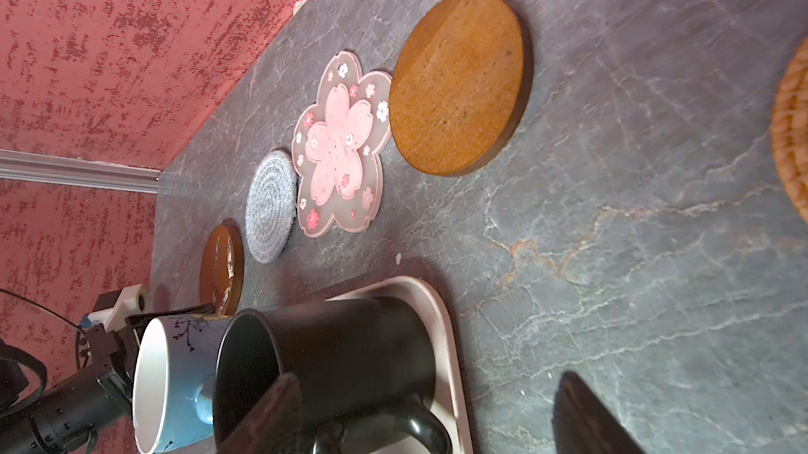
distance from fingertips to the upright black ceramic mug seen at <351, 355>	4.8 in
